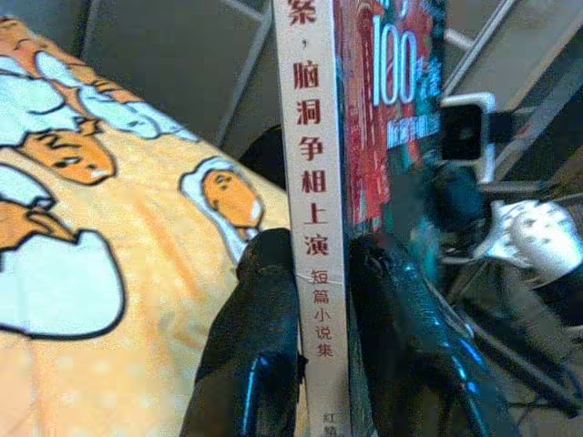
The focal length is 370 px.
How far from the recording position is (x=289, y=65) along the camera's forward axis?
6.4cm

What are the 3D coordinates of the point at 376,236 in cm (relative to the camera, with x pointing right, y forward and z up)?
(1.9, 8.6, -0.3)

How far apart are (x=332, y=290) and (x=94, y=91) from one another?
0.724m

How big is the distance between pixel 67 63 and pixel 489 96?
0.742m

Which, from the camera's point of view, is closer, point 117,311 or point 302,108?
point 302,108

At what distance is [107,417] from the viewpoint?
0.274m

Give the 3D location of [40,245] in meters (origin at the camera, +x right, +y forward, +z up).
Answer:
(-0.242, 0.352, -0.022)

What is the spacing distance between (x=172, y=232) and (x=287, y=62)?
0.415 meters

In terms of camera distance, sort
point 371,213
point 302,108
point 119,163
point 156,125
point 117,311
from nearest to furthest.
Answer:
point 302,108
point 371,213
point 117,311
point 119,163
point 156,125

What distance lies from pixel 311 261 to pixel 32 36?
2.922 ft

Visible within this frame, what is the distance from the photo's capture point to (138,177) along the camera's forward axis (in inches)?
19.94

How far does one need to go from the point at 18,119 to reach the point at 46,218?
7.74 inches

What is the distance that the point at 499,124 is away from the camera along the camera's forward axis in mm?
250

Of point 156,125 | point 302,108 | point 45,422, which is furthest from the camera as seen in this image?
point 156,125

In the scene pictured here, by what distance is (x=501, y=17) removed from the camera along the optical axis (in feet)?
3.999

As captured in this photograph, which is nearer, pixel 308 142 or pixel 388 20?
pixel 308 142

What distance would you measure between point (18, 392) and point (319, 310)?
0.938ft

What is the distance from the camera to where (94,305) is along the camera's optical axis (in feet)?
1.099

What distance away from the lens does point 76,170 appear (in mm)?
458

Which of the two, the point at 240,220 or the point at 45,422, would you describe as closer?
the point at 45,422

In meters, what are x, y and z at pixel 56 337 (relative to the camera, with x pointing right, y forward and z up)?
(-0.191, 0.297, -0.092)

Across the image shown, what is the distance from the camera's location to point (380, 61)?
0.112 m

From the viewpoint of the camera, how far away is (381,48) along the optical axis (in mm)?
112
